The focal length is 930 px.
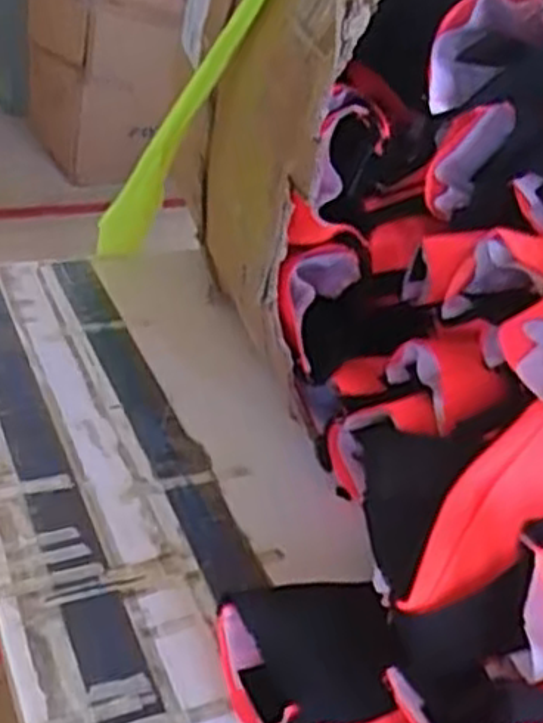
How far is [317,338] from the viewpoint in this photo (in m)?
0.728

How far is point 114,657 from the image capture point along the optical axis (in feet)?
1.813

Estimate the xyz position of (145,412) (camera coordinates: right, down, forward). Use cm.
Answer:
(-10.0, 4.0, 73.9)

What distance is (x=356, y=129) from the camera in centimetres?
59.3

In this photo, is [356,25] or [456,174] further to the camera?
[456,174]

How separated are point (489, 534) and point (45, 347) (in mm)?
439

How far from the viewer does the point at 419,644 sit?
0.529m

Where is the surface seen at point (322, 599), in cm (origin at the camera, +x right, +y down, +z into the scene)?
(3.0, 13.9, 55.7)

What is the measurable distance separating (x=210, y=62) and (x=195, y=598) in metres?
0.387

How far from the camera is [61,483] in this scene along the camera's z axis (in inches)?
26.21

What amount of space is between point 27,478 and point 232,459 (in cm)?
15.1

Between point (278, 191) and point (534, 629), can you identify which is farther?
point (278, 191)

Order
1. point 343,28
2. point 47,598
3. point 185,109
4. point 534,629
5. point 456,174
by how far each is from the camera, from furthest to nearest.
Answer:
point 185,109
point 456,174
point 47,598
point 343,28
point 534,629

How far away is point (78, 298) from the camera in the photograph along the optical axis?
33.46 inches

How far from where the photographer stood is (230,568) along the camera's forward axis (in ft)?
2.065

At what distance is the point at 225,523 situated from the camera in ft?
2.171

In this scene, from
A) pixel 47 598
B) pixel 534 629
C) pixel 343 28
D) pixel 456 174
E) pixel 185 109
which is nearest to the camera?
pixel 534 629

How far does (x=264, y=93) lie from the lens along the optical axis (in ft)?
2.180

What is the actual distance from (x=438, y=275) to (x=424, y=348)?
63 mm

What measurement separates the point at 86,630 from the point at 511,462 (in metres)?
0.268

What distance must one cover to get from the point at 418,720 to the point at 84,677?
18.7cm

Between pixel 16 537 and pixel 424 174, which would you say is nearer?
pixel 16 537

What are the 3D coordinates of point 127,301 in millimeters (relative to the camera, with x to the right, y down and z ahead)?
(-134, -56, 865)
